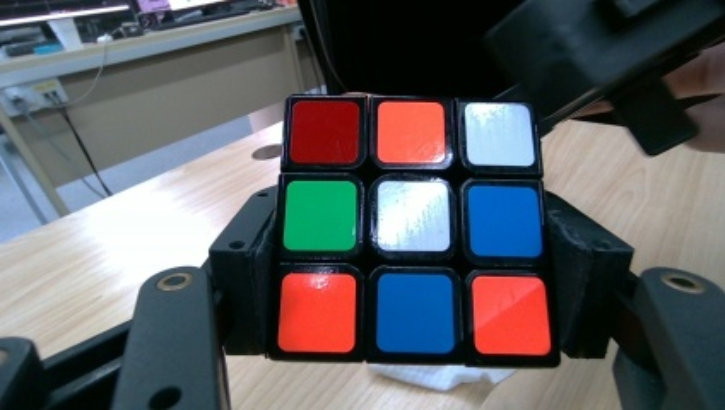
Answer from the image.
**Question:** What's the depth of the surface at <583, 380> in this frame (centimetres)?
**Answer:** Estimated at 19.0 cm.

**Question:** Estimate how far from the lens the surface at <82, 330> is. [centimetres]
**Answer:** About 26.2 cm.

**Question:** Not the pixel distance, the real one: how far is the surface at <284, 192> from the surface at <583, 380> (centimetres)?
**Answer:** 19.3 cm or so.

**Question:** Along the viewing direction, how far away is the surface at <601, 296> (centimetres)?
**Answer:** Somewhere near 7.1 cm.

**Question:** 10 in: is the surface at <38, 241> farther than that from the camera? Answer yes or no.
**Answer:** yes

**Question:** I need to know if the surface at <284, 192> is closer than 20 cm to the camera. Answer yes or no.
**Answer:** yes

